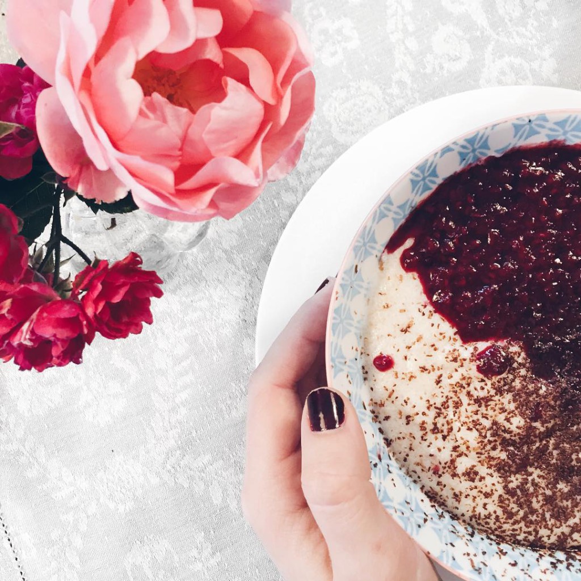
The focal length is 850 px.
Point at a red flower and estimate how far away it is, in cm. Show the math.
Location: (118, 295)
Edges: (74, 294), (159, 296)
Apparent span = √((159 - 74)² + (296 - 294)²) = 85 px
Actual span ≈ 3.1 cm
Depth = focal length × actual span / apparent span = 850 × 3.1 / 85 = 31.0 cm
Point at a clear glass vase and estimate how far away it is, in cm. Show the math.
Location: (128, 236)
Edges: (62, 228), (198, 243)
Apparent span = √((198 - 62)² + (243 - 228)²) = 137 px
Actual span ≈ 7.1 cm
Depth = focal length × actual span / apparent span = 850 × 7.1 / 137 = 44.1 cm
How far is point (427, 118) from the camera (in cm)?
41.3
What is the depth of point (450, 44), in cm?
44.8
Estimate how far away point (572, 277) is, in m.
0.412
